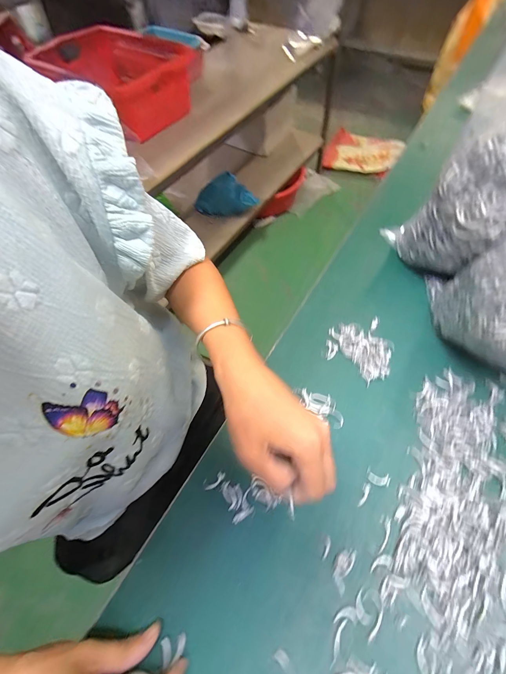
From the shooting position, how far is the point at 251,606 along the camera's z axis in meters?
0.241

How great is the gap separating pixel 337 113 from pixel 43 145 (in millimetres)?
2283

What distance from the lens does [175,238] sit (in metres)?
0.299

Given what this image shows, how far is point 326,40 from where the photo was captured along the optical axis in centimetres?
104.1

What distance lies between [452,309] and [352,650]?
1.121 feet

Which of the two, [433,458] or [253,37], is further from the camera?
[253,37]

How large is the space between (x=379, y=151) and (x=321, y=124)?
59.1 cm

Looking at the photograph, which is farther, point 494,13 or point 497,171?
point 494,13

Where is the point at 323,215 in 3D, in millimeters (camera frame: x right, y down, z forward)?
(359, -616, 1377)

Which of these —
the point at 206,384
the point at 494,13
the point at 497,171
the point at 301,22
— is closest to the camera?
the point at 497,171

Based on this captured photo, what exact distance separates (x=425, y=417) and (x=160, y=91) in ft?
3.640

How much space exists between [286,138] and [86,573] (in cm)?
175.0

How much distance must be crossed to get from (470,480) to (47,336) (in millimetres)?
391

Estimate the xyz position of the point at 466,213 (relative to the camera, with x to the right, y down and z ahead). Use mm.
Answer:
(232, -134, 295)

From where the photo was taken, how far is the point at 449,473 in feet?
0.908

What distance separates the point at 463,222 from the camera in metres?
0.297

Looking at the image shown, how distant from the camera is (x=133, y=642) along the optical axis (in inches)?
8.53

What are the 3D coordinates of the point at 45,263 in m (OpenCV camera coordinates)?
(-0.123, -0.044, 0.160)

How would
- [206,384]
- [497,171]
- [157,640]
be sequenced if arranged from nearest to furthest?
[157,640]
[497,171]
[206,384]

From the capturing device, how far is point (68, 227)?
18.2cm

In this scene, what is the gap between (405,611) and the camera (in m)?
0.231

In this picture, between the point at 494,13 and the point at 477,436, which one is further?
the point at 494,13

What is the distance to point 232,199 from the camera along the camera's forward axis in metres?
1.119
